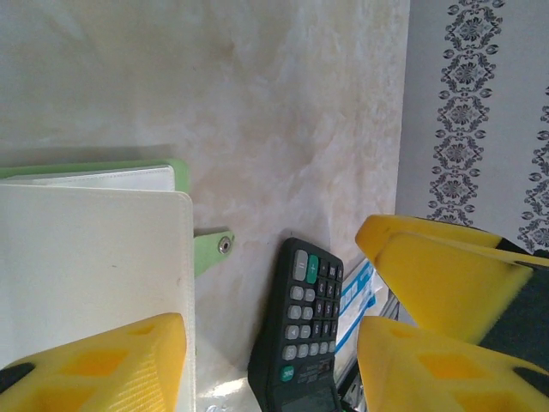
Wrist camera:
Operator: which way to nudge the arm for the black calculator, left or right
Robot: right
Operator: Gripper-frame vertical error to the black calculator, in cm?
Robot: 13.8 down
